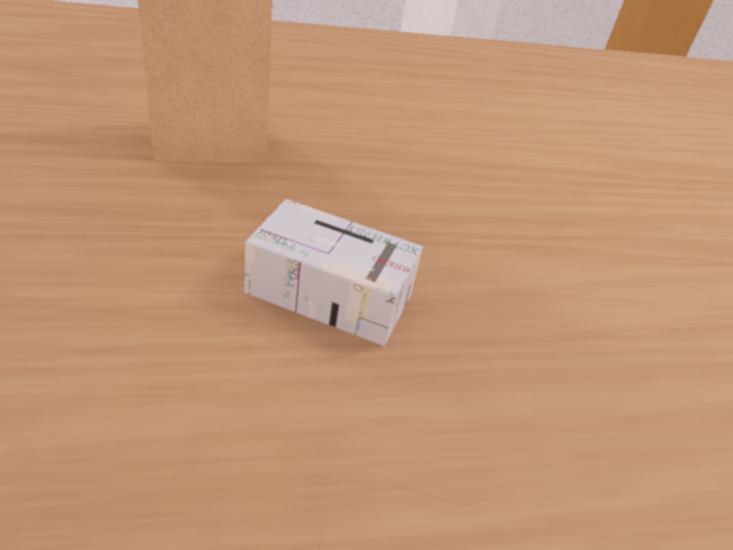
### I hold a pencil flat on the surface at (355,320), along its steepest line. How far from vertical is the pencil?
Around 0 degrees.

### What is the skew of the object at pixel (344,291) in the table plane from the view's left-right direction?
Around 21 degrees.

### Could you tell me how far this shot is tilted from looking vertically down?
Around 50 degrees.

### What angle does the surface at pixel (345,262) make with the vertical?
Around 90 degrees.

